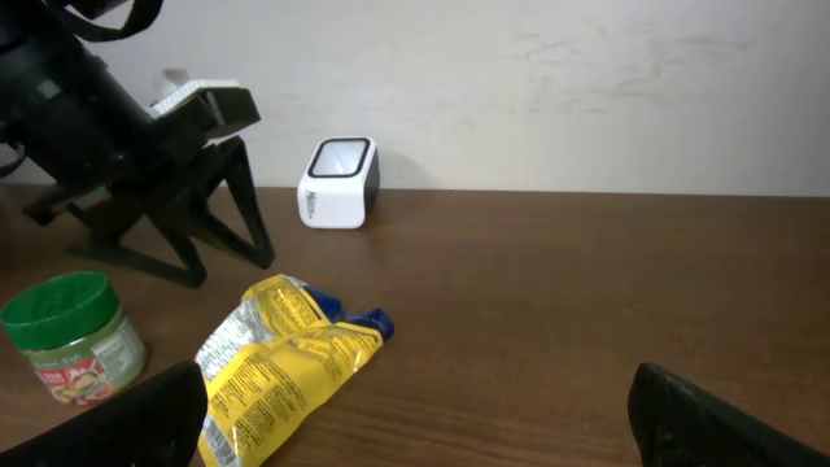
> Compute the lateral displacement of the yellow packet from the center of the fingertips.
Left by 3.8 inches.
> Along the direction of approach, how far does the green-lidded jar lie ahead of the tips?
6.5 inches.
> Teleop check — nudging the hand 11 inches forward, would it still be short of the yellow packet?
No.
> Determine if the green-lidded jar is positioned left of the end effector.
Yes.
